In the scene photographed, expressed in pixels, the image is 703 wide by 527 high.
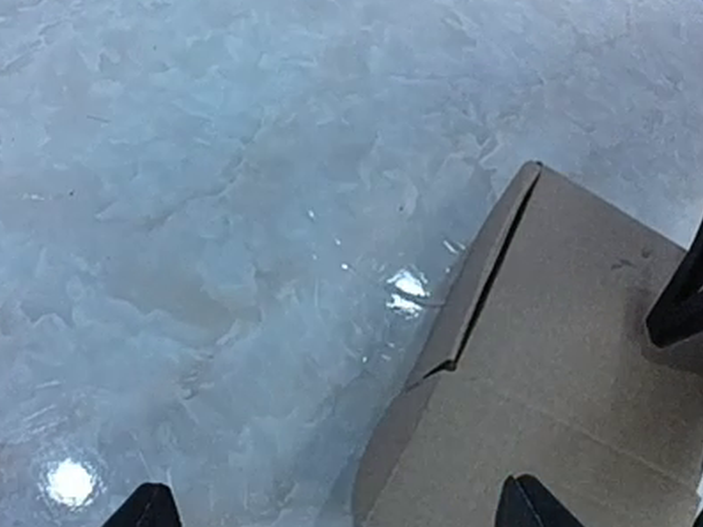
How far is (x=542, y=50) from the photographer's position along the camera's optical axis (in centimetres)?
39.3

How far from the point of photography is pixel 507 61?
37.6 cm

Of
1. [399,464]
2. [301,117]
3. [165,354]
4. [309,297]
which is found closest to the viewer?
[399,464]

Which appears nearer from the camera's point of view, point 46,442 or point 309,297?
point 46,442

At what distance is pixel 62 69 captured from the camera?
0.965 ft

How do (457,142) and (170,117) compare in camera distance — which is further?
(457,142)

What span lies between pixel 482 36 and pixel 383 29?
0.069m

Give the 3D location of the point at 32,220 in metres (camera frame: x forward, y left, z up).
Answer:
(0.252, 0.141, 0.017)

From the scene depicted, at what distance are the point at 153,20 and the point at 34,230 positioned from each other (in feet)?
0.487

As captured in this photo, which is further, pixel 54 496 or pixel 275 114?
pixel 275 114

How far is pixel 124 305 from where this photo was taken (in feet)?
0.806

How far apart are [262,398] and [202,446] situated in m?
0.031

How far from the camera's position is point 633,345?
0.216 m

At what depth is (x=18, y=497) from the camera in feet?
0.651

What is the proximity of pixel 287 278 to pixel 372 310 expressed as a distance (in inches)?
1.54

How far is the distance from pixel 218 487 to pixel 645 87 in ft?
1.249

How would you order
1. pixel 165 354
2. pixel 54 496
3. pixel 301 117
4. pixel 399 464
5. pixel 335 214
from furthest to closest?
pixel 301 117 → pixel 335 214 → pixel 165 354 → pixel 54 496 → pixel 399 464

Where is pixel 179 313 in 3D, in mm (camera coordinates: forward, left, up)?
(250, 70, -21)

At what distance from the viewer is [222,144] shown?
0.967 ft

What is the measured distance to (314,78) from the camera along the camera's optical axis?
1.082 ft

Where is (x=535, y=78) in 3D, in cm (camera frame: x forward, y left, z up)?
(37.6, -11.9, 11.6)

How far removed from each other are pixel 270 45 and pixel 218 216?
118mm

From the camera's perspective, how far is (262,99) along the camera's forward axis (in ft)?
1.030
